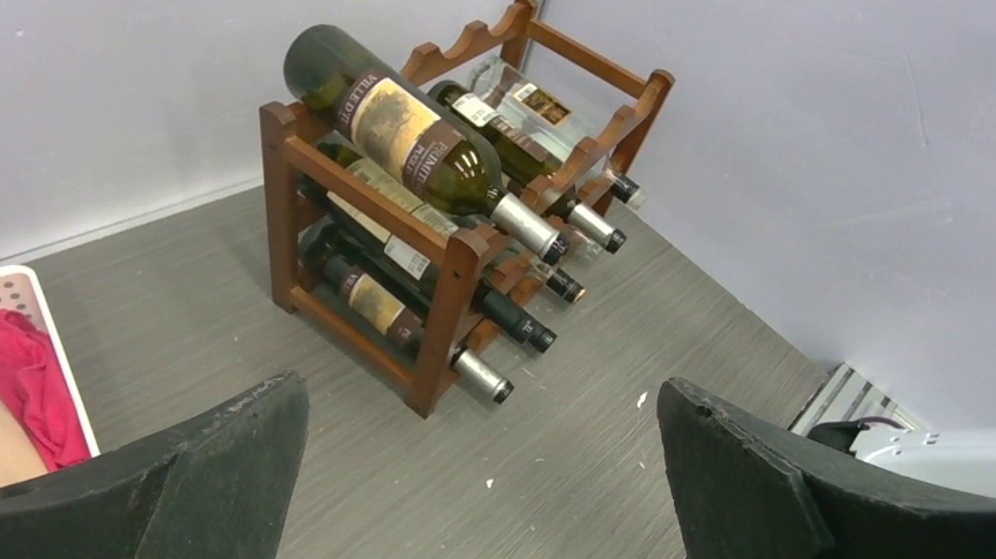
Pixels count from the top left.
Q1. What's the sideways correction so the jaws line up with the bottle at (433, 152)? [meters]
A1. Roughly 0.043 m left for the bottle at (433, 152).

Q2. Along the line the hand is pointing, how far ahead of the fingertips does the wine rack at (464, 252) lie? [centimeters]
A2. That'd be 23.8 cm.

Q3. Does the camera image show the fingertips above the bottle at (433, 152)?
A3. No.

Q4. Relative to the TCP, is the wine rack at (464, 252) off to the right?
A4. No.

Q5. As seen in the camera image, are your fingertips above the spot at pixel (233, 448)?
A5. Yes.

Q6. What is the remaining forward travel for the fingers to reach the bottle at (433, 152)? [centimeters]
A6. Looks like 31.5 cm.

